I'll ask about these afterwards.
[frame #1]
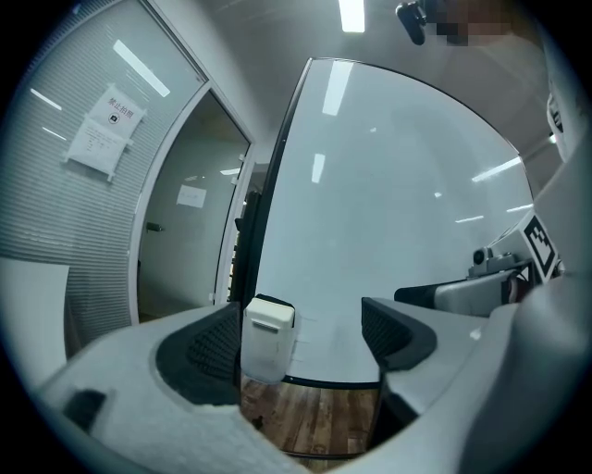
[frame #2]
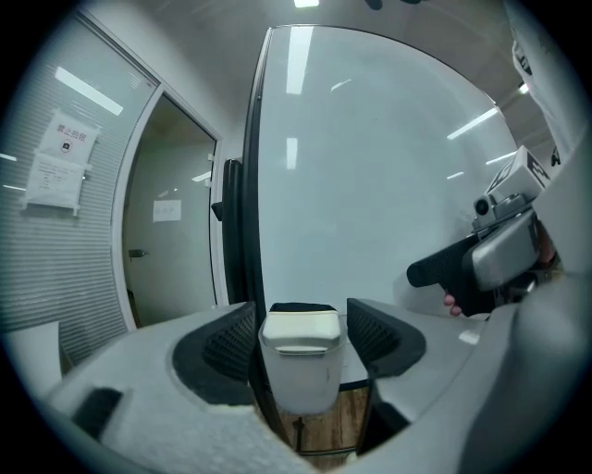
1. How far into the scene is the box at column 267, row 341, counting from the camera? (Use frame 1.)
Approximately 13.6 cm
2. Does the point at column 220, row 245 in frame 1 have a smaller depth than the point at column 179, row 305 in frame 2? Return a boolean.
False
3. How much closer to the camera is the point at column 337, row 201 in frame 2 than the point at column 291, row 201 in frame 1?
7.4 cm
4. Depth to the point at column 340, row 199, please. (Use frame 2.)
Approximately 15.0 cm
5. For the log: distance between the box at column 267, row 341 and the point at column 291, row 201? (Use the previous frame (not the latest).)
Approximately 20.0 cm
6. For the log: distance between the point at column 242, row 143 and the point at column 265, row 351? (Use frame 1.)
Approximately 201.5 cm
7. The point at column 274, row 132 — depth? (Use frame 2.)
Approximately 15.3 cm
